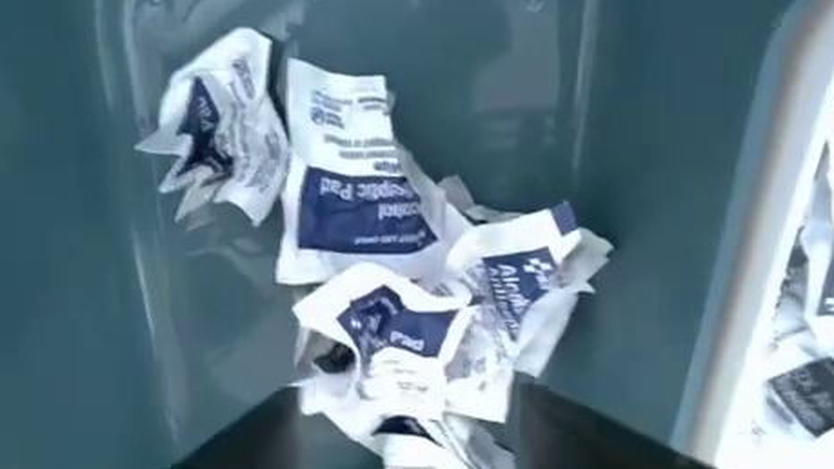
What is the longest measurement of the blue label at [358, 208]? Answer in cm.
Best guess, 2.7 centimeters.

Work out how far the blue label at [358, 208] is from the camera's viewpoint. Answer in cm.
Around 12.5 centimeters.

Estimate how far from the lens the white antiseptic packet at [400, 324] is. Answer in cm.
Somewhere near 12.9 centimeters.

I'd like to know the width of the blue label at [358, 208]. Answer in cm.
That'd be about 1.6 centimeters.

